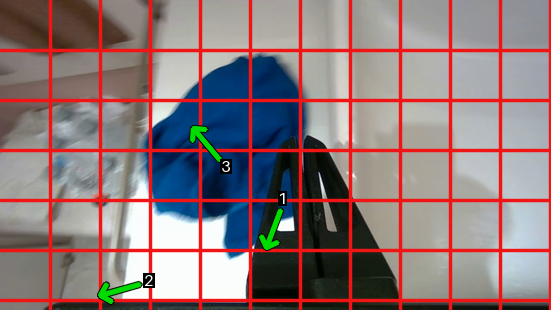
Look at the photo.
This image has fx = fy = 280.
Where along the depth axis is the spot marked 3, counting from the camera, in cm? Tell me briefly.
Estimated at 24.2 centimeters.
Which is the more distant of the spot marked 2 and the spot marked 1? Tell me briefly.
That's the spot marked 2.
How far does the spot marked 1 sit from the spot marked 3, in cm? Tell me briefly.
Just about 18.5 centimeters.
